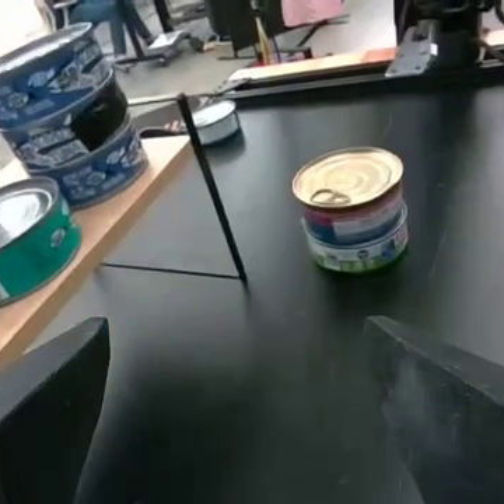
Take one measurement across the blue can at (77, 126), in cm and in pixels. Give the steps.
Actual size ~ 7.9 cm
Edge pixels: (16, 157), (126, 103)
Size in pixels = sqrt((126 - 16)**2 + (157 - 103)**2) = 123 px
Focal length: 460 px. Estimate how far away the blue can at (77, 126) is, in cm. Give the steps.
Depth = focal length * actual size / size in pixels = 460 * 7.9 / 123 = 29.5 cm
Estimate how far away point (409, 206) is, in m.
0.429
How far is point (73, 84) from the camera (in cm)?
26.4
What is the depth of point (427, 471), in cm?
8.3
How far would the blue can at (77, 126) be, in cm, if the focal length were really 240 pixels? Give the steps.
Depth = focal length * actual size / size in pixels = 240 * 7.9 / 123 = 15.4 cm
